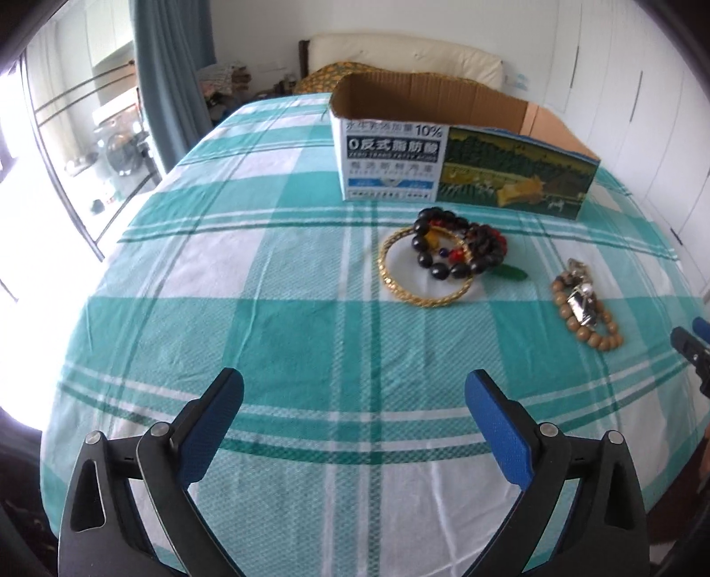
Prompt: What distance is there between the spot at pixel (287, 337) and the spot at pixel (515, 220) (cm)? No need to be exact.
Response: 23 centimeters

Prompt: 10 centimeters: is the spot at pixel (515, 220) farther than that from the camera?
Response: Yes

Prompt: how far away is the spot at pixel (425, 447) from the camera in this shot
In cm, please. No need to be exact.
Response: 12 centimeters

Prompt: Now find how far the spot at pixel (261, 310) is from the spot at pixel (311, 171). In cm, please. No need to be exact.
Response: 18 centimeters

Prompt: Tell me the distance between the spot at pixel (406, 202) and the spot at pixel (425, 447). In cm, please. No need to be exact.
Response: 20 centimeters

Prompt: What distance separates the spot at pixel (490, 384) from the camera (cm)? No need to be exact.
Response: 9 centimeters

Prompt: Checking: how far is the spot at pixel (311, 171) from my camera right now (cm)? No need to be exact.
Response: 28 centimeters

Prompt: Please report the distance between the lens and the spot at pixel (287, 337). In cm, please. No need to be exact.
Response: 16 centimeters

